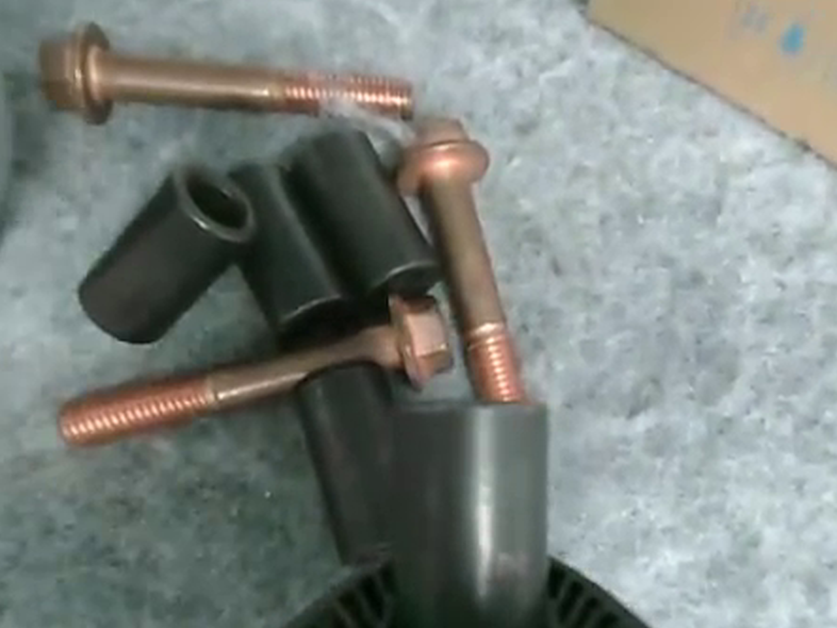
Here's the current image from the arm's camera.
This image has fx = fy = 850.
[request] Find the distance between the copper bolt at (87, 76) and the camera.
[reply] 17.2 centimeters
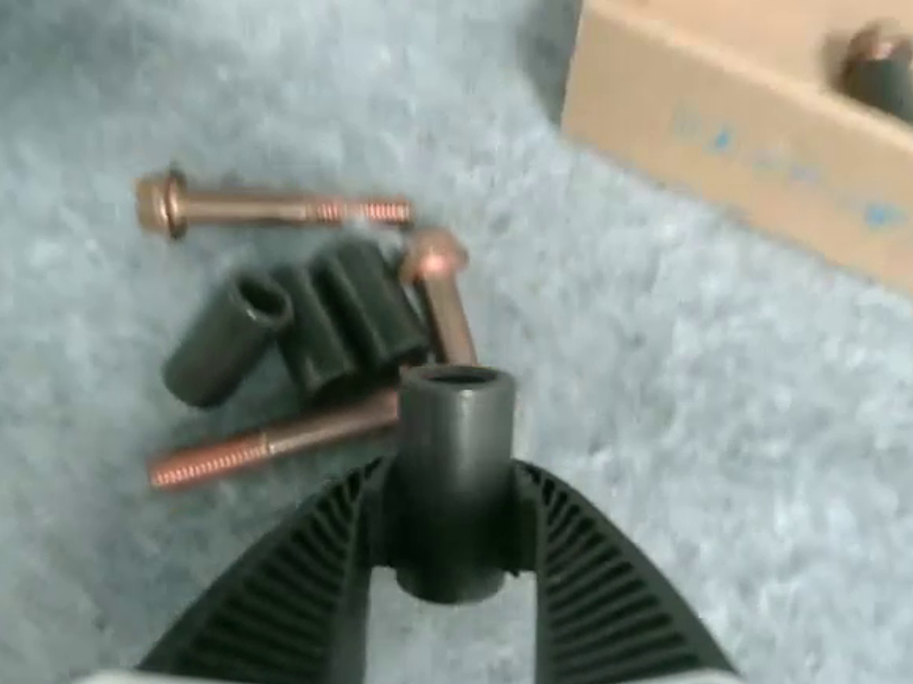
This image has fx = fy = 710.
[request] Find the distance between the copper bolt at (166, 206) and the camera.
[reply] 19.1 centimeters
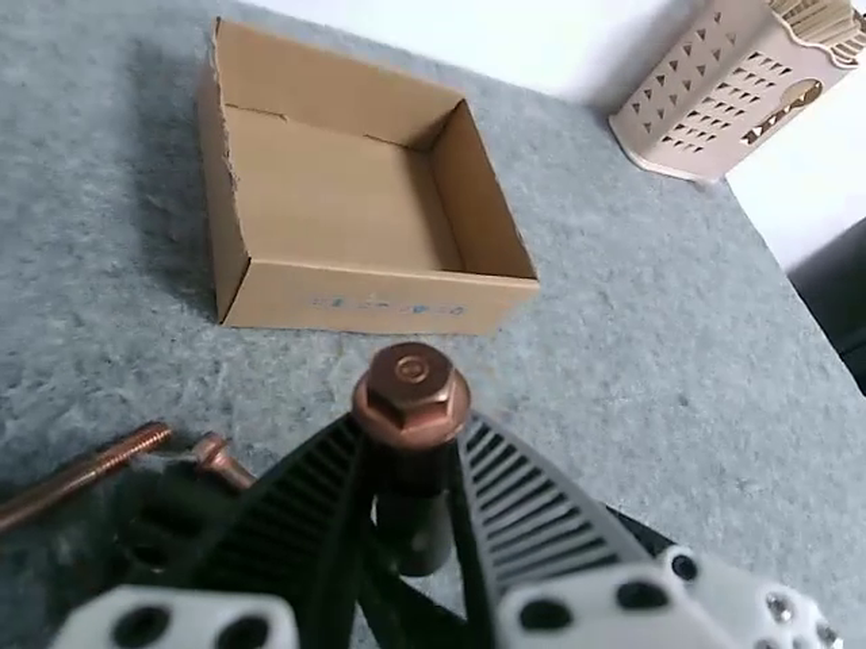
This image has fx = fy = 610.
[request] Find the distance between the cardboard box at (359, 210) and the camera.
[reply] 34.9 centimeters
